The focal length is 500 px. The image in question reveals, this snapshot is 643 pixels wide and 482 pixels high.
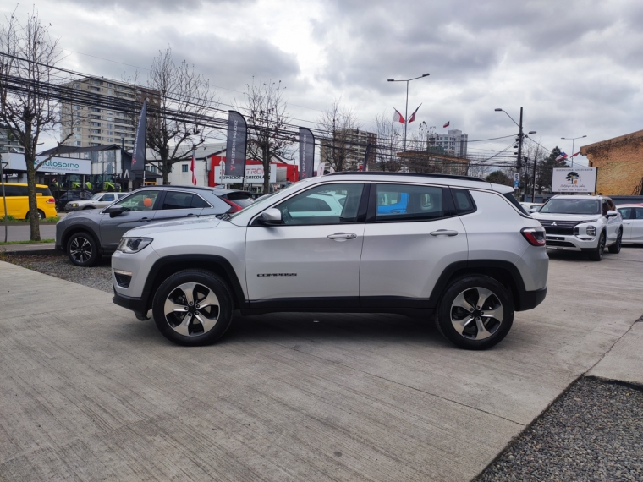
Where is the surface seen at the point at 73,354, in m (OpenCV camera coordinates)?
(-2.33, 1.07, 4.67)

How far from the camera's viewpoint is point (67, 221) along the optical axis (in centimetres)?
1012

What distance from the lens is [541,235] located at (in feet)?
16.1

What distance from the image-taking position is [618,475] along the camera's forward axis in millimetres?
2779

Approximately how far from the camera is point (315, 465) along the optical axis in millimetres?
2820

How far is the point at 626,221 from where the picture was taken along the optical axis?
1691 cm

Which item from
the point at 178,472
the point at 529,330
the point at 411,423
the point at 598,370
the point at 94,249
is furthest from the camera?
the point at 94,249

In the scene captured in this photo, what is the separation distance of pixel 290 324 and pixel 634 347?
143 inches

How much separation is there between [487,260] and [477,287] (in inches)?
11.2

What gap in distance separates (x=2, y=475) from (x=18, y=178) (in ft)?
149

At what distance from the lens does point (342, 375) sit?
4.17m

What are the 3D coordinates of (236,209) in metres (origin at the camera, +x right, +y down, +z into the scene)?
(-1.59, -0.59, 9.30)

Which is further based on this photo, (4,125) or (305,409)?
(4,125)

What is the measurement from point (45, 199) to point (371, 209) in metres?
24.3

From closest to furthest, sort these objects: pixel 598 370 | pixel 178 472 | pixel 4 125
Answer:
pixel 178 472 → pixel 598 370 → pixel 4 125

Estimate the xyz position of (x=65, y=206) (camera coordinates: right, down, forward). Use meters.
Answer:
(-18.54, -2.48, 36.00)

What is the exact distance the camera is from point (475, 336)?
191 inches

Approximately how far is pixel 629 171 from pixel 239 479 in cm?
4171

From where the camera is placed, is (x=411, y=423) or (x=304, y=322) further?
(x=304, y=322)

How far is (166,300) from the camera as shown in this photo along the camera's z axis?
4.81 m

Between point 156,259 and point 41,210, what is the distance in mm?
23135

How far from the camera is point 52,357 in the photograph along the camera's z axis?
15.1 ft

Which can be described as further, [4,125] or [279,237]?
[4,125]
